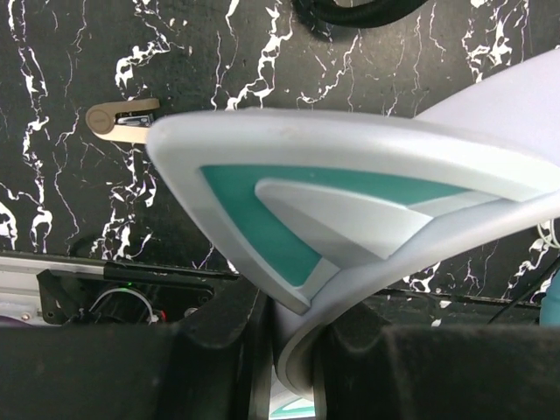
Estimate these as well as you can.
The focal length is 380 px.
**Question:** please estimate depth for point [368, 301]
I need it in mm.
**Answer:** About 459 mm from the camera.

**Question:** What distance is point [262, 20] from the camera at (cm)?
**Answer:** It's 35.2 cm away.

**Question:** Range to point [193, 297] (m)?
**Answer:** Maybe 0.454 m.

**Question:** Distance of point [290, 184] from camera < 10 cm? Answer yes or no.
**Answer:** yes

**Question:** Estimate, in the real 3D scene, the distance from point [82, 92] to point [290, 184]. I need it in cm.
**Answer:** About 38.2 cm apart.

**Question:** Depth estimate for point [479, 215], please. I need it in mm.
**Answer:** The camera is 60 mm from point [479, 215].

